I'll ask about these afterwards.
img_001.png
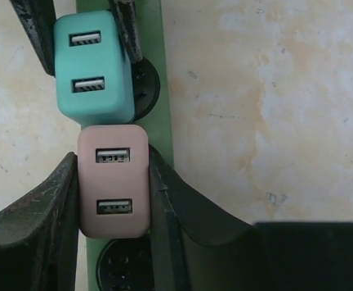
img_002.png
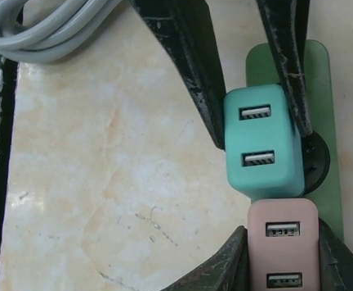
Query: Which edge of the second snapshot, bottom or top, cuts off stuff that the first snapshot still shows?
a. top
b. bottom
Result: b
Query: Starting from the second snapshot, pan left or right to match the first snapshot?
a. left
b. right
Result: b
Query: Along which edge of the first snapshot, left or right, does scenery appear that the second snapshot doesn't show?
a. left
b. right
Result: b
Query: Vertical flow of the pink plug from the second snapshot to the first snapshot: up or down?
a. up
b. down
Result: a
